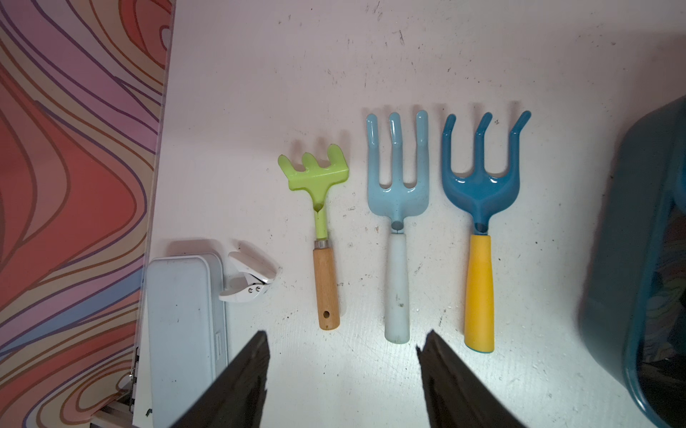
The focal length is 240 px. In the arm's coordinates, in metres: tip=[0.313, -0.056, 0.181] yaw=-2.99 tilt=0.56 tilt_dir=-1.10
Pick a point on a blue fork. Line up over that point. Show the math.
Blue fork: pixel (396, 202)
Going straight down, the gripper lands at: (373, 269)
Gap right in the image ~ 0.026 m
Gap up in the image ~ 0.068 m
Image right, in the arm's axes = (cos(yaw), sin(yaw)) = (cos(-2.99), sin(-2.99)) = (-0.989, -0.151)
Image up, in the arm's axes = (-sin(yaw), cos(yaw)) = (0.151, -0.989)
Move = gap right * image right + gap up * image up = 0.026 * (-0.989, -0.151) + 0.068 * (0.151, -0.989) = (-0.015, -0.071) m
Target = tip + move = (0.313, -0.056) + (-0.015, -0.071) = (0.298, -0.127) m
Distance to move = sqrt((-0.015)**2 + (-0.071)**2) = 0.073 m
Lined up to begin with (within 0.02 m)? 0.073 >= 0.02, so no
